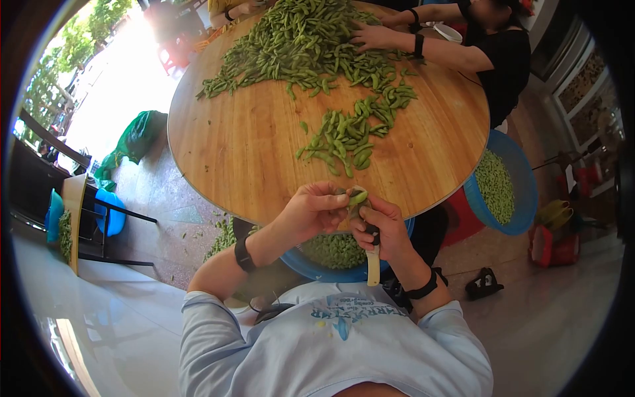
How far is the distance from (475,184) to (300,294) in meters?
0.598

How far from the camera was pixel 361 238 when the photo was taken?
0.303 meters

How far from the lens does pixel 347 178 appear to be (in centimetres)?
41.2

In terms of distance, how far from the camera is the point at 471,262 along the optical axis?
961mm

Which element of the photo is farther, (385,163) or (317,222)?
(385,163)

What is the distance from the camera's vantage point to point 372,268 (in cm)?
32.8

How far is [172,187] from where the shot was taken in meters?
1.280

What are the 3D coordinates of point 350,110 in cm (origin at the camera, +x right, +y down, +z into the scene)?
(7.2, -19.8, 46.4)

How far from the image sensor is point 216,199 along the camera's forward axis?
0.418 meters

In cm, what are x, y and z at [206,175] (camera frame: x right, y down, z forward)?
(-27.7, -3.9, 43.8)

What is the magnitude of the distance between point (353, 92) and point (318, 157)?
8.26 inches

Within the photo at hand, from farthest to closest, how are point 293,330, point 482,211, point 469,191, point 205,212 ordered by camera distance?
point 205,212
point 469,191
point 482,211
point 293,330

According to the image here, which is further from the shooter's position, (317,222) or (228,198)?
(228,198)

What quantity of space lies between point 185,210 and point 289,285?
1.147 metres

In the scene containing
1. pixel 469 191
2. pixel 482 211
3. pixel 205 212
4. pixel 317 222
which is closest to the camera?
pixel 317 222

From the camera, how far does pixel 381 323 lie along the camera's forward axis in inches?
9.58

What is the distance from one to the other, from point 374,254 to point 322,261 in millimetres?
293

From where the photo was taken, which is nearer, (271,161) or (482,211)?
(271,161)

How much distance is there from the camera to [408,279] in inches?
12.42

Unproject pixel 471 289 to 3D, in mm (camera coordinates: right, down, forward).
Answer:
(902, 582, 857)

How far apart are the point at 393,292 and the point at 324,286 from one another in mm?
156

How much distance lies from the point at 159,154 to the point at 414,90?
6.376ft

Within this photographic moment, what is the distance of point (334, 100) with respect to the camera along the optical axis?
47.3 cm
